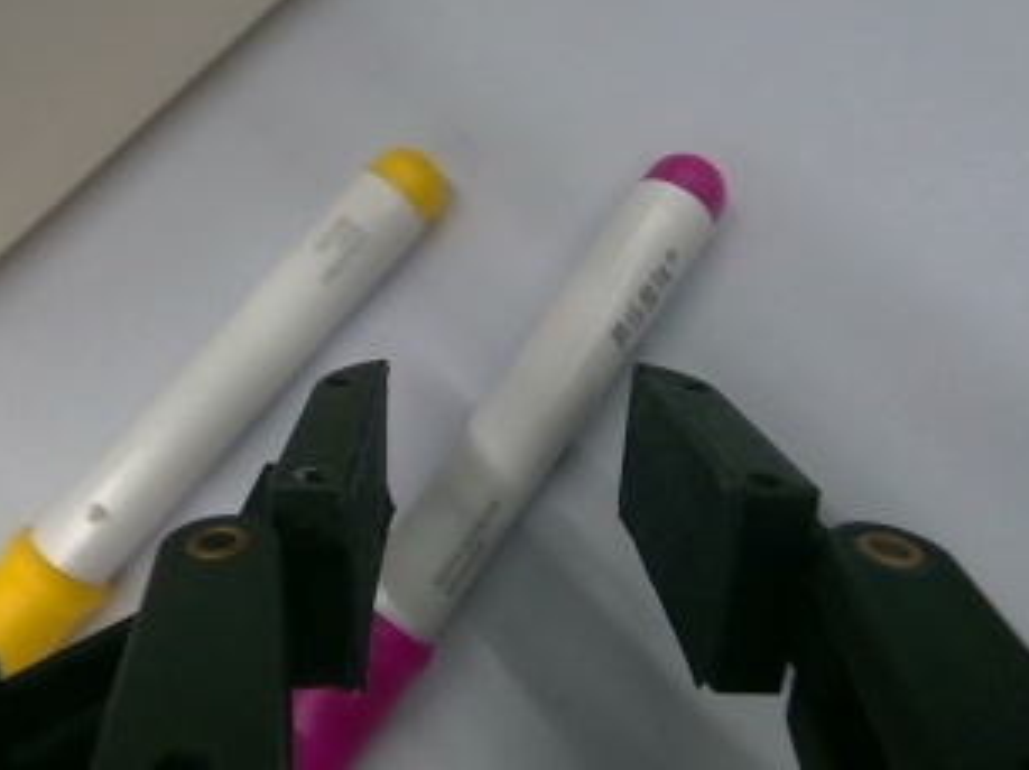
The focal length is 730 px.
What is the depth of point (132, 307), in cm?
14.0
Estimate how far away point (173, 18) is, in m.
0.128
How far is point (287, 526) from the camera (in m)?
0.070
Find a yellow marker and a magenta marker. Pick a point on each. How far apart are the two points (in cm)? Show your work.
Yellow marker: pixel (263, 351), depth: about 12.1 cm
Magenta marker: pixel (617, 280), depth: about 12.2 cm
Offset in the image plane: about 6.0 cm
Depth offset = 12.2 - 12.1 = 0.1 cm
Total distance = sqrt(offset in the image plane^2 + depth offset^2) = sqrt(6.0^2 + 0.1^2) = 6.0 cm
